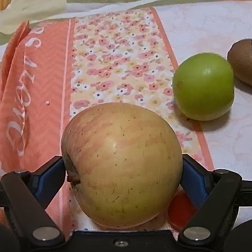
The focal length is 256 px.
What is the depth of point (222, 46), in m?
0.262
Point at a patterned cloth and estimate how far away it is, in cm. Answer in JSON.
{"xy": [115, 56], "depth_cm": 27.1}
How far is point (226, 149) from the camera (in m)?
0.185
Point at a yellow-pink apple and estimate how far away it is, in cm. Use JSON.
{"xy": [122, 164], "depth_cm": 11.0}
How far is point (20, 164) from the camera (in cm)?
18.0
